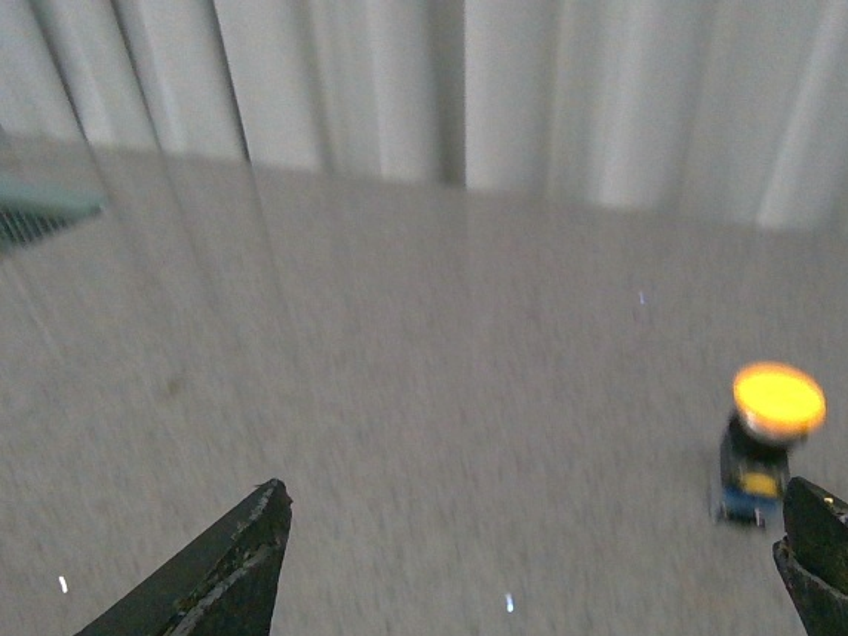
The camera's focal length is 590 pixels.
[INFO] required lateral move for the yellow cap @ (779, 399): right
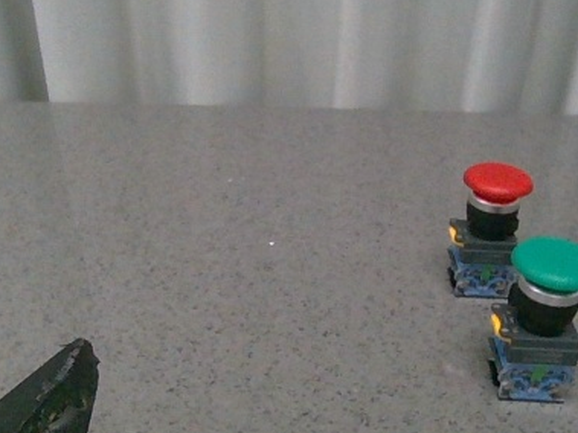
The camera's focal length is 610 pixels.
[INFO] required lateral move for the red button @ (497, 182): right
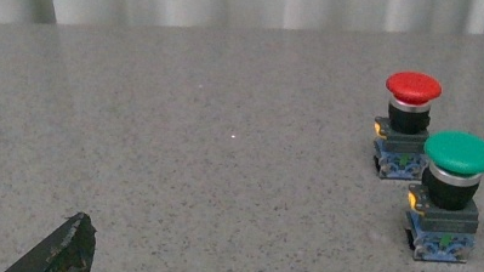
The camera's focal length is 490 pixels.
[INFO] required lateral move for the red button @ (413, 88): right
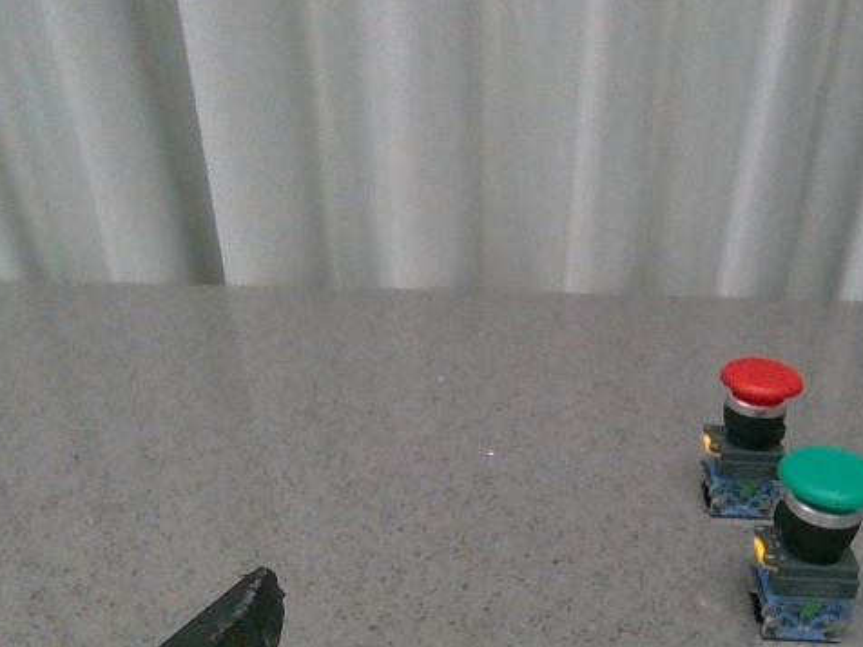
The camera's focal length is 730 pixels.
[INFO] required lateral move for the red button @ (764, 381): right
